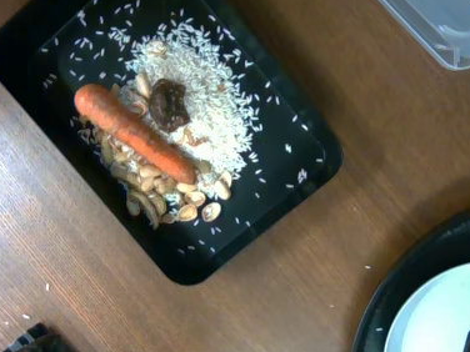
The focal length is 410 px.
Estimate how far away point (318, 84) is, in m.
0.367
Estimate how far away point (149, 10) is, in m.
0.362
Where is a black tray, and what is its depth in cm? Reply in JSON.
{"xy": [26, 55], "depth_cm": 36.5}
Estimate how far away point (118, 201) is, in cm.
36.4
